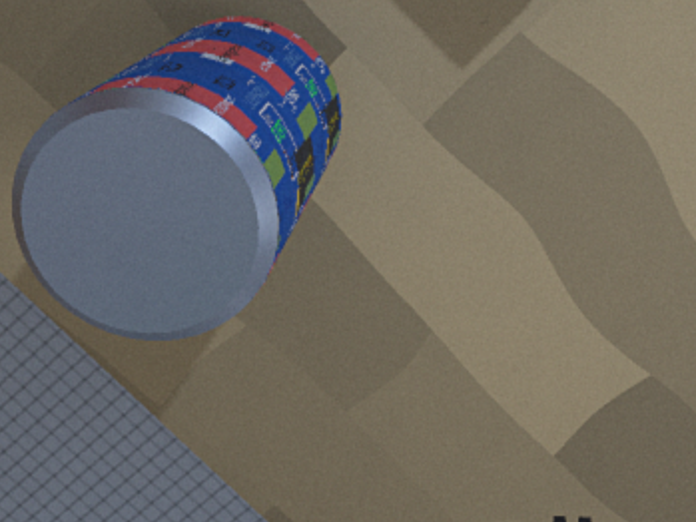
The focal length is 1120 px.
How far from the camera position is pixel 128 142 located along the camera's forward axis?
274mm

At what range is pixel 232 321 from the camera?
424 mm

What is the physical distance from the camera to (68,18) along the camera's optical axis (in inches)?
15.39

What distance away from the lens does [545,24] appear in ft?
1.212

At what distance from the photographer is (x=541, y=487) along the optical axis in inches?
17.03

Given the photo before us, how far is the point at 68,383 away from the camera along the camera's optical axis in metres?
1.225

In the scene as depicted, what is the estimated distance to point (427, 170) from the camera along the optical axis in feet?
1.290

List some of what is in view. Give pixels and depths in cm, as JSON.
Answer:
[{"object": "can", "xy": [178, 180], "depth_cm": 27.6}]

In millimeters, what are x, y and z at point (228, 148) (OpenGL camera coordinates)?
(-28, 27, -272)

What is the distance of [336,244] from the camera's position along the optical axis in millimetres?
408
